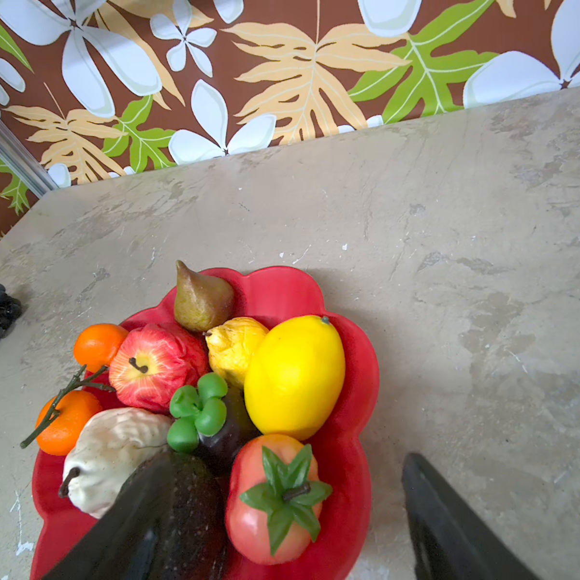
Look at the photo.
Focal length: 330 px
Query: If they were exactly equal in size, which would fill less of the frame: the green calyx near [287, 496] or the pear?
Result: the pear
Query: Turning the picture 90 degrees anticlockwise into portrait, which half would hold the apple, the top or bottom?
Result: bottom
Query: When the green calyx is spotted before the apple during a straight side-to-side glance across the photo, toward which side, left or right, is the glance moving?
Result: left
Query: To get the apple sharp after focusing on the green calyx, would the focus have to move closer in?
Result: no
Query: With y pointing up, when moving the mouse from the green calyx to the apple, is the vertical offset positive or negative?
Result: positive
